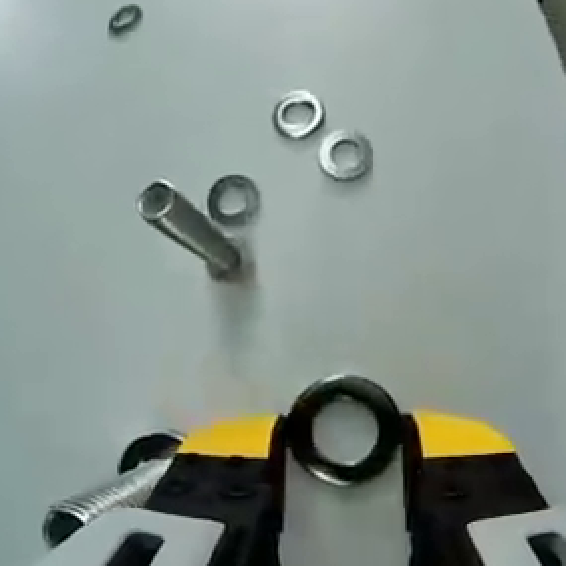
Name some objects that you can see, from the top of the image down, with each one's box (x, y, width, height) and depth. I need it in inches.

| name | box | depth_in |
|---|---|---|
| metal washer | [109, 4, 34, 32] | 7.0 |
| metal washer | [318, 131, 55, 50] | 5.9 |
| metal washer | [207, 175, 53, 51] | 5.8 |
| metal cylinder | [137, 181, 105, 97] | 3.2 |

